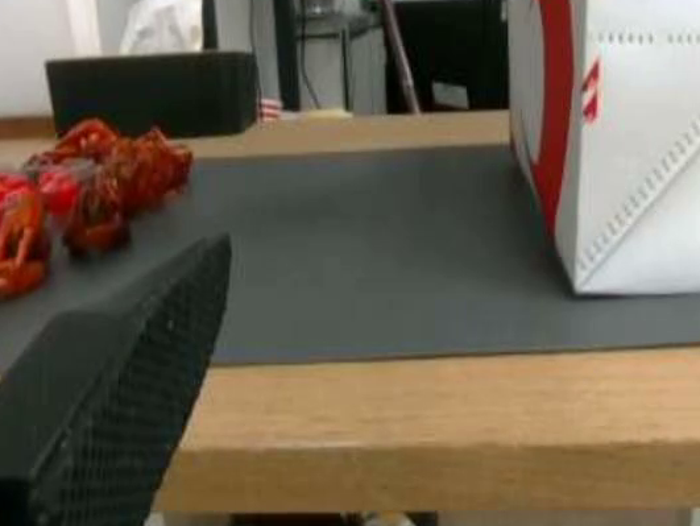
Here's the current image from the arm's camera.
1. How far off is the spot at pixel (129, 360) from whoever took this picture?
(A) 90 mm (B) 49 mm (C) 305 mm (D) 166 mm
(A) 90 mm
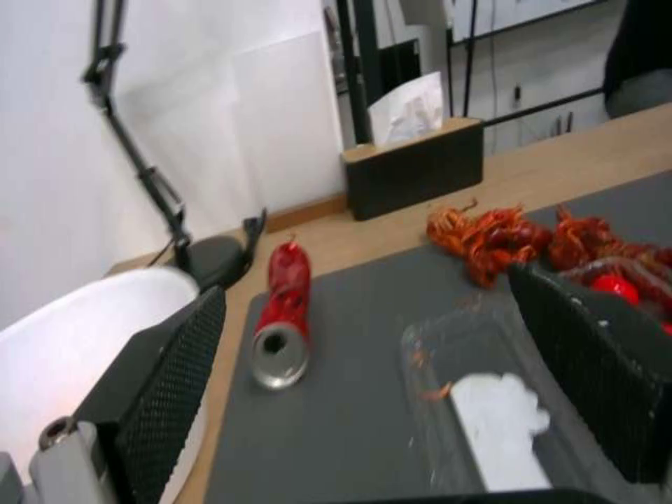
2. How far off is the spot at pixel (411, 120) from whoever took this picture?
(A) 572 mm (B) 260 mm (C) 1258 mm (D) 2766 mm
(A) 572 mm
